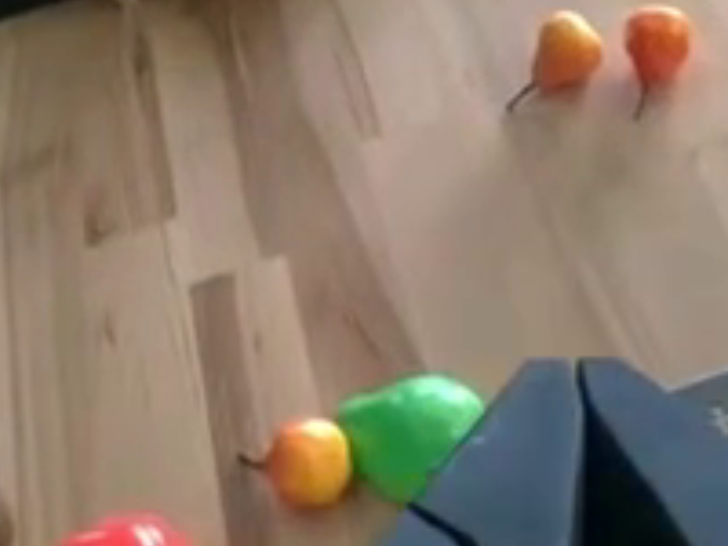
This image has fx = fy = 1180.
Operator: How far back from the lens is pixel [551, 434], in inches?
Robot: 3.4
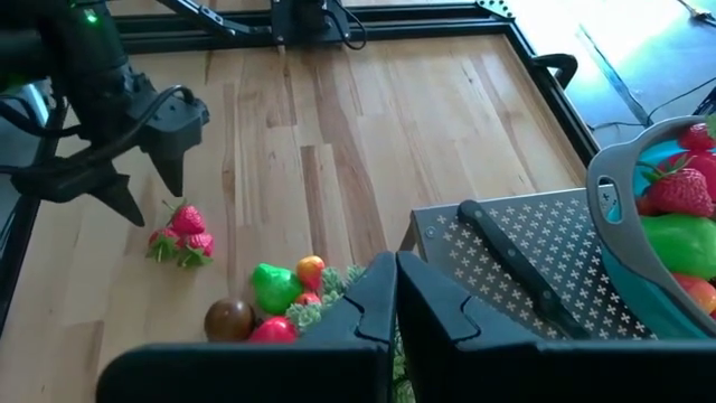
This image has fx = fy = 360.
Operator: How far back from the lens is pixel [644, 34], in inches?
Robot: 89.3
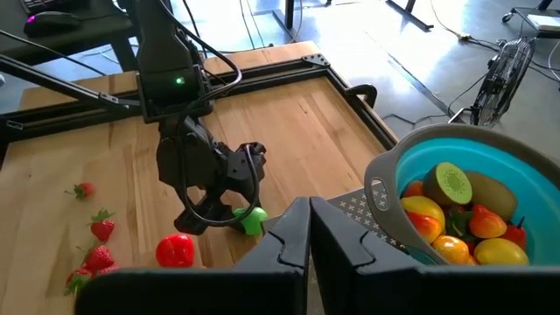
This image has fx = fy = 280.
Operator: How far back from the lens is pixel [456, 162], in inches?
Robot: 13.6
